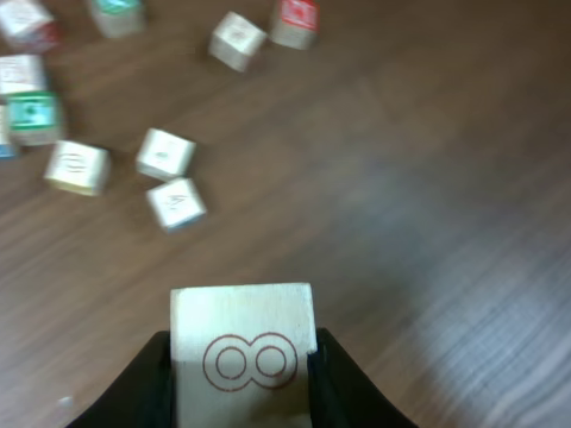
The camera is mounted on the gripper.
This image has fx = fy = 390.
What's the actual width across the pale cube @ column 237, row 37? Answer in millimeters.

39 millimeters

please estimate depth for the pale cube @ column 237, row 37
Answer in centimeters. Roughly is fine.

33 centimeters

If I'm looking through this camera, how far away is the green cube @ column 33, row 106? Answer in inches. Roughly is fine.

11 inches

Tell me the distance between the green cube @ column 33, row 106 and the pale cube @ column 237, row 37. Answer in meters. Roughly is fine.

0.17 meters

